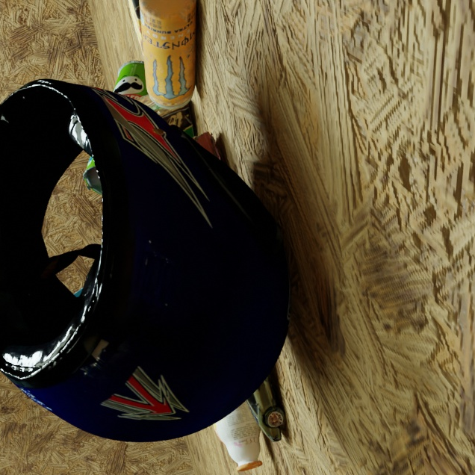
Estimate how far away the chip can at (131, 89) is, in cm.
103.8
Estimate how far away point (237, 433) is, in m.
0.87
